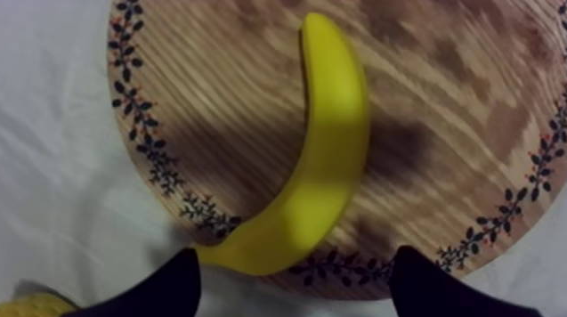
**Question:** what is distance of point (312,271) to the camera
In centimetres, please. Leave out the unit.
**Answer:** 22.7

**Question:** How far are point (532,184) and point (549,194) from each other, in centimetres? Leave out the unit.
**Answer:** 1.9

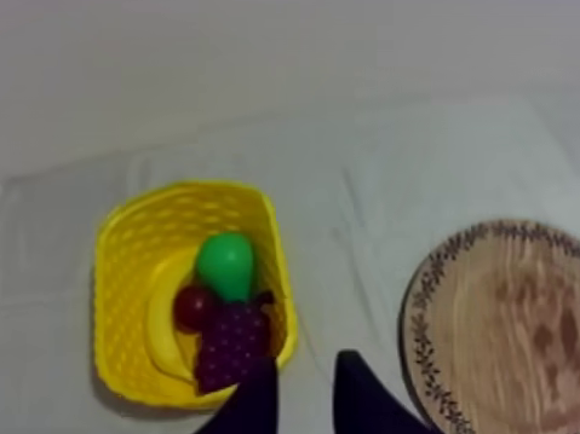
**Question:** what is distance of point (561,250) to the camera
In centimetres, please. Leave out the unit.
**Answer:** 53.7

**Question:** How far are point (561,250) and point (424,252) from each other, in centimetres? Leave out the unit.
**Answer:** 19.1

